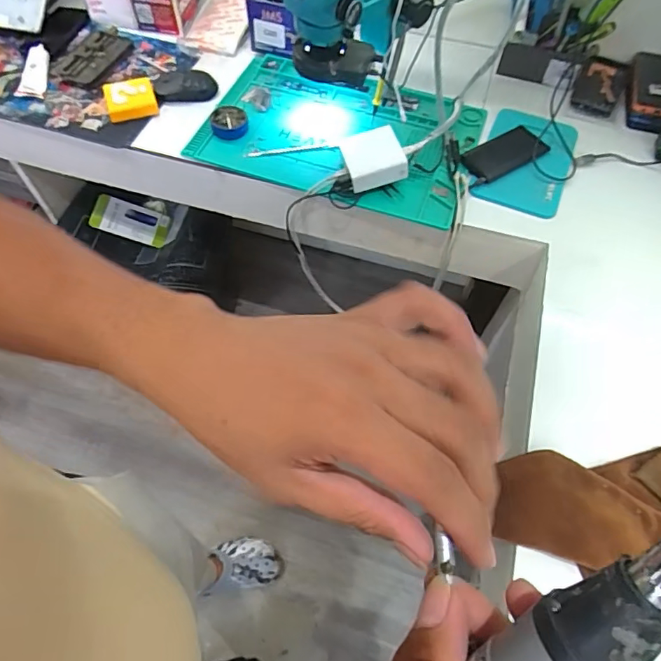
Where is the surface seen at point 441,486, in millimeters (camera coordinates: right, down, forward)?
(41, 58, 182)

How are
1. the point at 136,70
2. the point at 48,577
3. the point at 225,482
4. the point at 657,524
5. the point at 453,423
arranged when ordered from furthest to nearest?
1. the point at 225,482
2. the point at 136,70
3. the point at 657,524
4. the point at 48,577
5. the point at 453,423

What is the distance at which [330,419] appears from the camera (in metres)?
0.18

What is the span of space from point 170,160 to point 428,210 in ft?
1.38

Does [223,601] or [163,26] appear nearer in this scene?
[163,26]

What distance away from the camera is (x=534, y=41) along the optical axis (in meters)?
0.83

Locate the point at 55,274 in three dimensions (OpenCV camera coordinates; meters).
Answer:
(-0.146, -0.030, 0.262)

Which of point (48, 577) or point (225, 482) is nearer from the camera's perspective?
point (48, 577)

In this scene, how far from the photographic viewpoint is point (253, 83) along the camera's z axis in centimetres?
87.6

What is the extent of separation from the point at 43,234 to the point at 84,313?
78 millimetres

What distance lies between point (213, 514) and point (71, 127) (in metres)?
0.93

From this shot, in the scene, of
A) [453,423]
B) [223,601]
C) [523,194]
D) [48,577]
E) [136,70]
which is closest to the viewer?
[453,423]

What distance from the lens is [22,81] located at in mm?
832

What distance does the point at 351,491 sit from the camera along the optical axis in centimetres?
20.0

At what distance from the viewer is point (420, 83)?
36.42 inches

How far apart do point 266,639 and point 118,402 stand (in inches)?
28.25

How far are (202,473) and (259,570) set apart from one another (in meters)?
0.30

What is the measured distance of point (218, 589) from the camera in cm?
112.7

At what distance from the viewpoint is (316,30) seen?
25.45 inches

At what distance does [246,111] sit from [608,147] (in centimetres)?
59.6

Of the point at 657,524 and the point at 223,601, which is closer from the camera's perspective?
the point at 657,524

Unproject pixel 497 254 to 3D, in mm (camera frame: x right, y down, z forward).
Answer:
(252, -115, 742)

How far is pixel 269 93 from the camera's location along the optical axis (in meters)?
0.86
